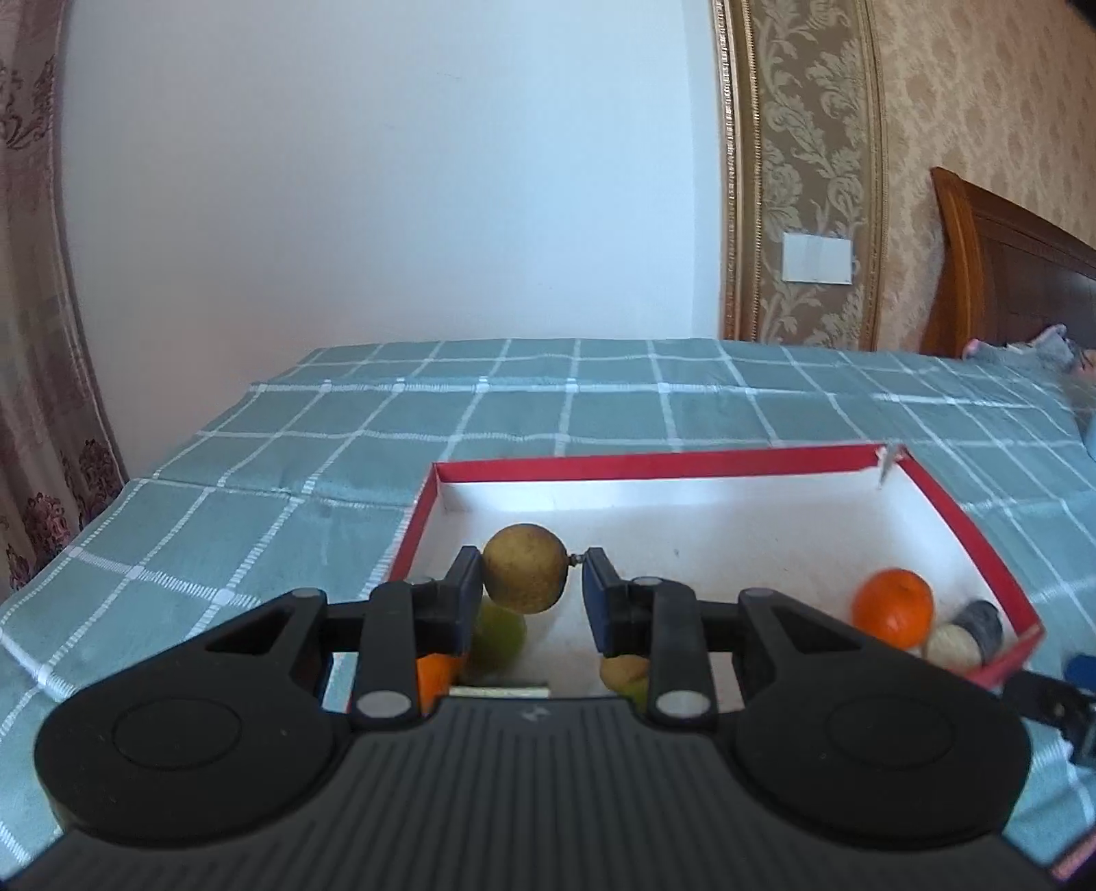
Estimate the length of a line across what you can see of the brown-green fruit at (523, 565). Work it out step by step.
Actual span ≈ 2.6 cm
Edge pixels: (514, 610), (533, 524)
Apparent span = √((533 - 514)² + (610 - 524)²) = 88 px
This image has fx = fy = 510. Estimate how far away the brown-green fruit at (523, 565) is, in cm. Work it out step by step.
Distance from the camera = focal length × actual span / apparent span = 510 × 2.6 / 88 = 15.1 cm
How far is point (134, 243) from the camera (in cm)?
66.8
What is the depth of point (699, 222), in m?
0.82
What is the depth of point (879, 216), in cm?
78.5
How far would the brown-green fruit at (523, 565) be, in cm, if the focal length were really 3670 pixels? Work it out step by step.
Distance from the camera = focal length × actual span / apparent span = 3670 × 2.6 / 88 = 108.4 cm
